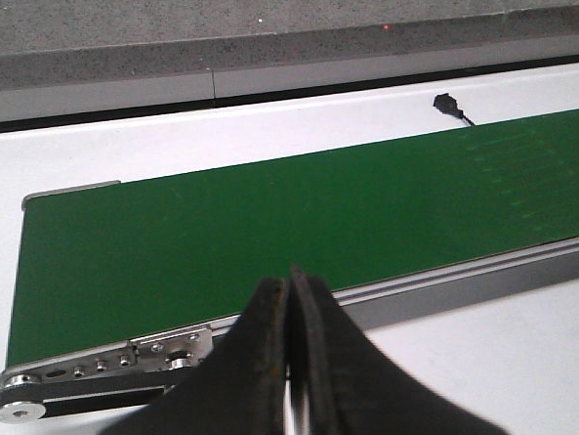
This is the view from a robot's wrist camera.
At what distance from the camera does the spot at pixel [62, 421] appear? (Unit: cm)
35.1
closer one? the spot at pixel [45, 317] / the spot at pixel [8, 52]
spot at pixel [45, 317]
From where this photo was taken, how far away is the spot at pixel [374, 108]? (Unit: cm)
60.9
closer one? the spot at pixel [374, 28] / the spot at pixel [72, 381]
spot at pixel [72, 381]
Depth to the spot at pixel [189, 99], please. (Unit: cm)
58.8
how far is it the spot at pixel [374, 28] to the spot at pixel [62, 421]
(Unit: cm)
50.1
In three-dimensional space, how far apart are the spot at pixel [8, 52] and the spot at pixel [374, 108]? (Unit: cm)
41.8
